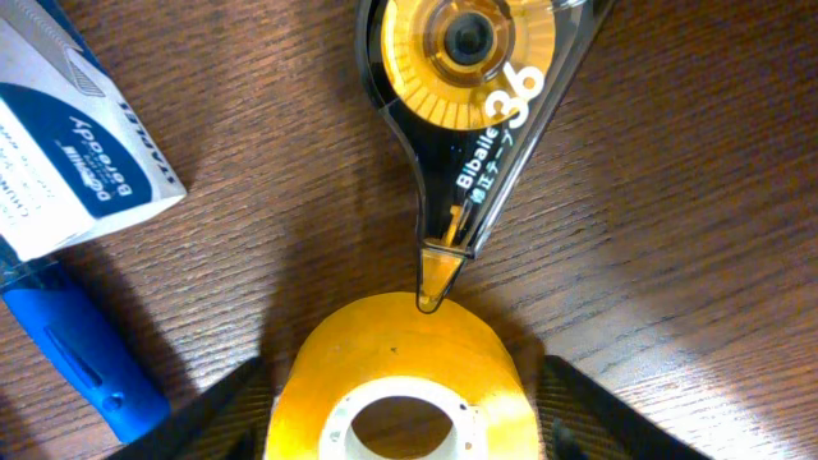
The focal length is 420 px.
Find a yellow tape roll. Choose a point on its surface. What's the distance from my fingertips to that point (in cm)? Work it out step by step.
Where the fingertips would meet: at (405, 378), depth ≈ 9.5 cm
Yellow tape roll: at (381, 352), depth ≈ 7.6 cm
Ahead = object depth - fingertip depth = 7.6 - 9.5 = -1.9 cm
Right of the fingertips ≈ -0.4 cm
Down from the fingertips ≈ -1.2 cm
Straight-line distance = √(ahead² + right² + down²) = √((-1.9)² + (-0.4)² + (-1.2)²) = 2.3 cm
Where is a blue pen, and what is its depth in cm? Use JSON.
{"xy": [67, 326], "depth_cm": 8.4}
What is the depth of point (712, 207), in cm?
8.9
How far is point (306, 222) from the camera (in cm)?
8.9
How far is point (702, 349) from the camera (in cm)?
9.8
